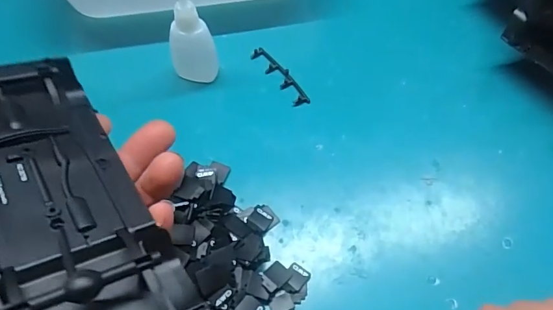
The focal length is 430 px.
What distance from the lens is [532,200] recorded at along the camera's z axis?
0.956 feet

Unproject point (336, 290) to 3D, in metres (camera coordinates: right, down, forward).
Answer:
(0.037, 0.084, 0.260)

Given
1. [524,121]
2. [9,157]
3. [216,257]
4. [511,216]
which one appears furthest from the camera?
[524,121]

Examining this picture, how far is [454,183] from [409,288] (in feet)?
0.284

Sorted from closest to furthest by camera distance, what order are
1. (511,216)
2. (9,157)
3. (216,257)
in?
(9,157) < (216,257) < (511,216)

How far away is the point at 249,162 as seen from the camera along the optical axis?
0.309m

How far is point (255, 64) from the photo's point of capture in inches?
14.08

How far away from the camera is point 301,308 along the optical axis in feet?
0.827

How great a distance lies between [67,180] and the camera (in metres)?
0.192

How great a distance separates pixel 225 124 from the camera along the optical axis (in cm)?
32.8

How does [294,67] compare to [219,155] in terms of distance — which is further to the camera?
[294,67]

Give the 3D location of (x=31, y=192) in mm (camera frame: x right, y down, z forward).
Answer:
(-102, 16, 184)

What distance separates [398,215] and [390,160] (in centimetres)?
4.4

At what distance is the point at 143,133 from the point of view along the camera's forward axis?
8.59 inches

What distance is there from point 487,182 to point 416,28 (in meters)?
0.171

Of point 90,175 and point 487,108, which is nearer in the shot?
point 90,175

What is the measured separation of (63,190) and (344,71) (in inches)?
9.41

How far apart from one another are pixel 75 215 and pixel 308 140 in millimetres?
180

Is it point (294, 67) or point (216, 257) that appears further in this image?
point (294, 67)

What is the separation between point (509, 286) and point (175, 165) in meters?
0.215

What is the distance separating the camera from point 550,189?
0.966ft

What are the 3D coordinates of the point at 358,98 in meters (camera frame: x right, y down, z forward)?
(0.065, -0.044, 0.340)

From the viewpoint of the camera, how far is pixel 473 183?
0.988 feet
